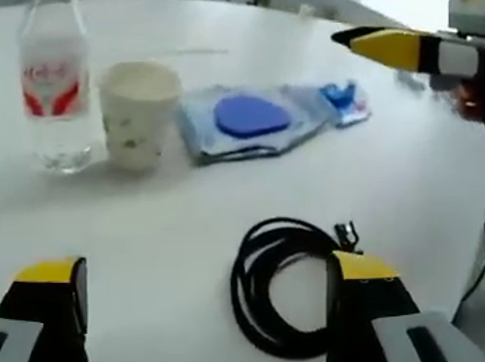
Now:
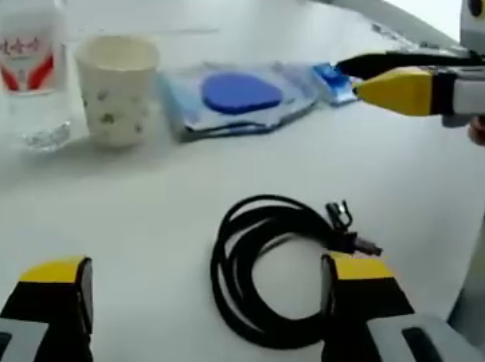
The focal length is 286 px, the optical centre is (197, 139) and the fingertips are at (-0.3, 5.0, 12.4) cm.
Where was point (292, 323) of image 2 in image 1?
[305, 336]
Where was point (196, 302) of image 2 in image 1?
[215, 316]
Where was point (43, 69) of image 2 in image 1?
[68, 95]
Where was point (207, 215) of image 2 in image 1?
[225, 236]
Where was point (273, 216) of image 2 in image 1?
[287, 237]
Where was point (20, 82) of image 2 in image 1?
[44, 107]
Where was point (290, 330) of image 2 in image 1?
[304, 342]
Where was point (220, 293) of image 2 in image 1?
[239, 307]
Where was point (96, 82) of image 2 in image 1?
[119, 109]
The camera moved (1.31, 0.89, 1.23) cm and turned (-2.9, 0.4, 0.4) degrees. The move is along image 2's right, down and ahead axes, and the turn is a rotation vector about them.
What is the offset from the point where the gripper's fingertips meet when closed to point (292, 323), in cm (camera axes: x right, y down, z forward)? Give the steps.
In image 1: (305, 336)
Lens distortion: too large to triangulate
Estimated depth: about 13.7 cm
Right of the camera: about 5.6 cm
Down from the camera: about 11.0 cm
From the fingertips = (right, down, depth) - fingertips = (5.6, 11.0, 13.7) - (-0.3, 5.0, 12.4) = (5.9, 6.0, 1.3) cm
Would the fingertips close on that exact spot? no
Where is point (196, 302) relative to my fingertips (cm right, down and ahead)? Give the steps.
In image 1: (215, 316)
Lens distortion: too large to triangulate
Estimated depth: about 15.1 cm
Right of the camera: about -0.1 cm
Down from the camera: about 9.8 cm
From the fingertips = (right, down, depth) - fingertips = (-0.1, 9.8, 15.1) - (-0.3, 5.0, 12.4) = (0.2, 4.8, 2.7) cm
Would the fingertips close on that exact spot? no
